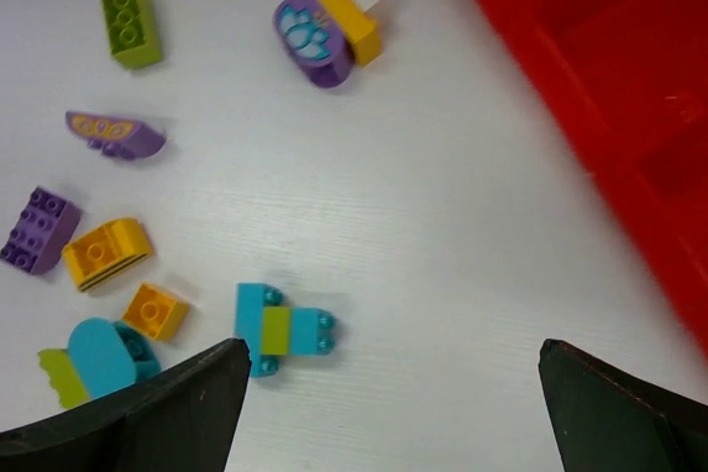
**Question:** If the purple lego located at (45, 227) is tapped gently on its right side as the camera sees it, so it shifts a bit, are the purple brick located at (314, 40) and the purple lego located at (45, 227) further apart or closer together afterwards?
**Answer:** Further apart.

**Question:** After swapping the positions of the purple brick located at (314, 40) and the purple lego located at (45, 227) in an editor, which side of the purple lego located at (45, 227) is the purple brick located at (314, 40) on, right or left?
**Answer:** Left.

